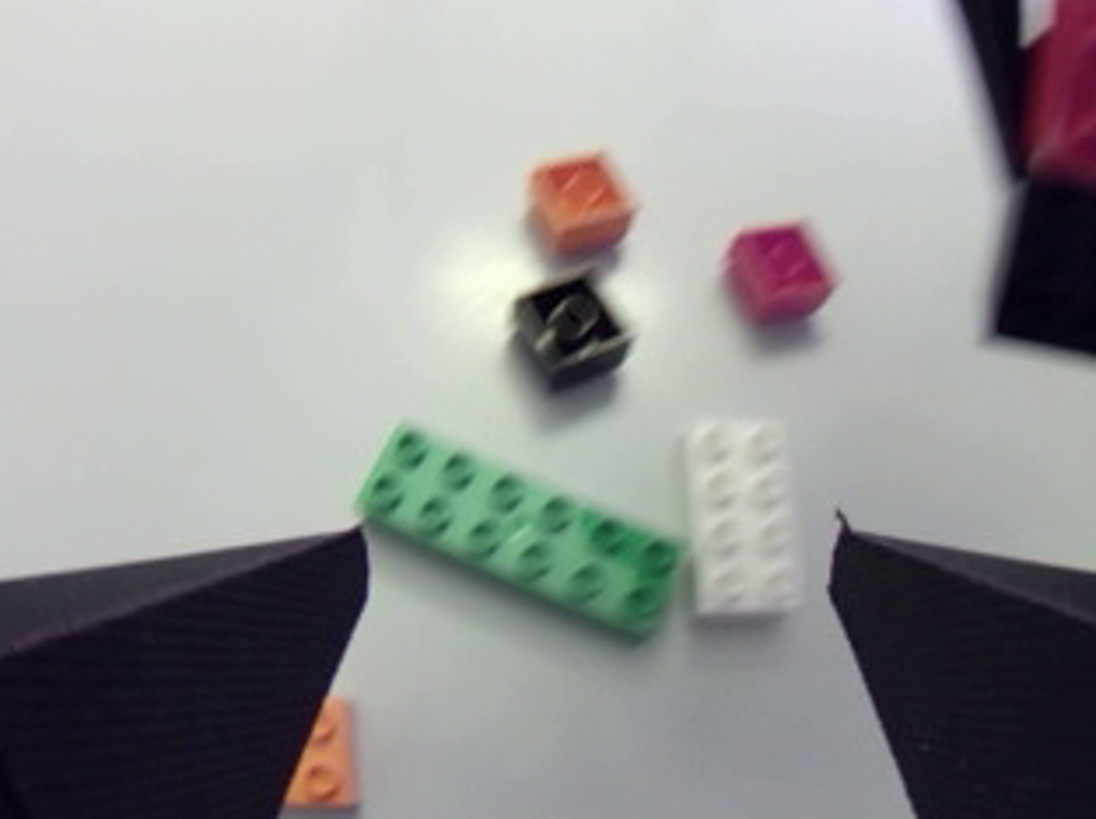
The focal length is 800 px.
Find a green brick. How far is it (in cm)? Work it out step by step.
Pixel: (519, 530)
Opposite edges: (371, 467), (672, 600)
Apparent size = √((672 − 371)² + (600 − 467)²) = 329 px
Actual size ≈ 10.1 cm
Depth = focal length × actual size / apparent size = 800 × 10.1 / 329 = 24.6 cm
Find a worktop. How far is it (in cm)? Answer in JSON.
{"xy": [36, 190], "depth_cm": 29.5}
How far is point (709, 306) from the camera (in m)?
0.318
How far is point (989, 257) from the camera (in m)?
0.366
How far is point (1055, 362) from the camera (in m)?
0.336
